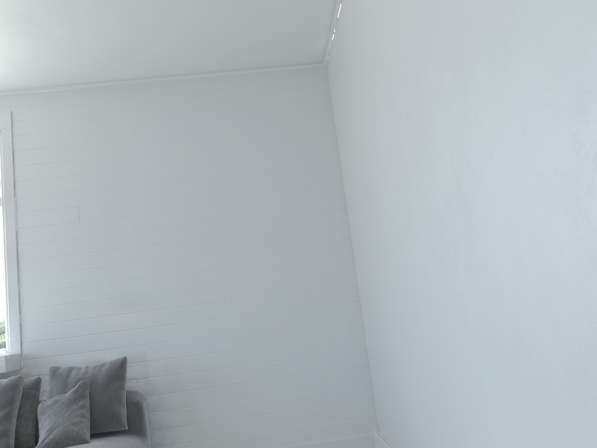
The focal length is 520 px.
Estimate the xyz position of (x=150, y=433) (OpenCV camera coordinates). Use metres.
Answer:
(-1.22, 1.64, 4.23)

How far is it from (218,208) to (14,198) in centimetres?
187

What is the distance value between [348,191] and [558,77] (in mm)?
3311

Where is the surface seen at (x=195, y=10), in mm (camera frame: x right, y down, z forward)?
(-806, -1733, 4026)

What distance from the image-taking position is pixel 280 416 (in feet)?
15.1

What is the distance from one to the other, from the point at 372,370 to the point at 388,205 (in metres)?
1.82

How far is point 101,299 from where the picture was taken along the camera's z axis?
4.67 metres

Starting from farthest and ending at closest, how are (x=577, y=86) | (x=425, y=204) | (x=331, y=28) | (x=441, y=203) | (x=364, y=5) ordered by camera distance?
1. (x=331, y=28)
2. (x=364, y=5)
3. (x=425, y=204)
4. (x=441, y=203)
5. (x=577, y=86)

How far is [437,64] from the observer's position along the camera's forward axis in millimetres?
2284

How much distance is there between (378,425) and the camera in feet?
15.0

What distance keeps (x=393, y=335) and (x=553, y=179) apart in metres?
2.31

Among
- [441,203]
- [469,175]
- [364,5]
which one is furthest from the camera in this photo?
[364,5]

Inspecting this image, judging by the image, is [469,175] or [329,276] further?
[329,276]

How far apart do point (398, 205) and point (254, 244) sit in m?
1.99

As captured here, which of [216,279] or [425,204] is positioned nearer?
[425,204]

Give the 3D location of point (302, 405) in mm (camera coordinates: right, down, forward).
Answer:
(39, 1539, 4634)

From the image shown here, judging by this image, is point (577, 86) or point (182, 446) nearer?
point (577, 86)

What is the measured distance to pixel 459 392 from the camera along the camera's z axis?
2482 mm

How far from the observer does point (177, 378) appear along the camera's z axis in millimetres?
4603

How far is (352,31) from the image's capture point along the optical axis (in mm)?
3847

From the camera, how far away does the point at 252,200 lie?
491 centimetres

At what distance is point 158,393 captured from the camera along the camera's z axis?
4.57 meters

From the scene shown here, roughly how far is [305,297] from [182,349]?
1211 mm
